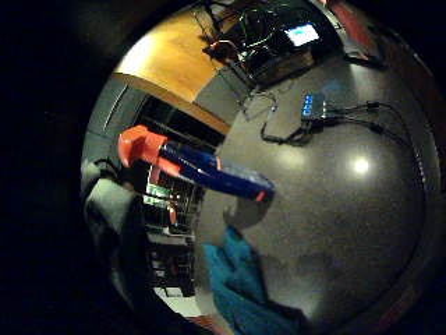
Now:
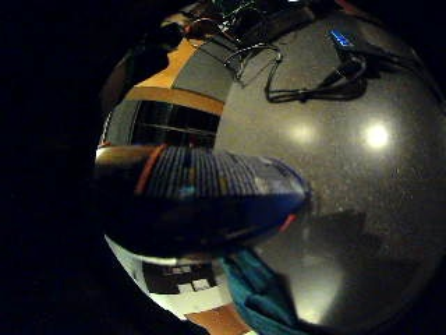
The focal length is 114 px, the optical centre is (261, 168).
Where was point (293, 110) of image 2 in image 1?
[273, 148]
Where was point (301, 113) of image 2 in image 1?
[277, 150]
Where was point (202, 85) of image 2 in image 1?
[216, 108]
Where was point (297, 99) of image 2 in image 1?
[277, 141]
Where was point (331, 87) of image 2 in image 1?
[294, 138]
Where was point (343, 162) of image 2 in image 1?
[290, 177]
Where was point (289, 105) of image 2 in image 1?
[271, 144]
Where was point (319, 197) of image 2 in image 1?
[277, 193]
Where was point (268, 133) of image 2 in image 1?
[257, 158]
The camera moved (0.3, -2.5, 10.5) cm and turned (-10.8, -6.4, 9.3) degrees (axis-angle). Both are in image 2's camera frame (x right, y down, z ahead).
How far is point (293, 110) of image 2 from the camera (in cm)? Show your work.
In image 1: (273, 148)
Lens distortion: too large to triangulate
Depth by eye ≈ 11.9 cm
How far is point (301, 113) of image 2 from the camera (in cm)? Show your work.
In image 1: (277, 150)
Lens distortion: too large to triangulate
Depth by eye ≈ 11.0 cm
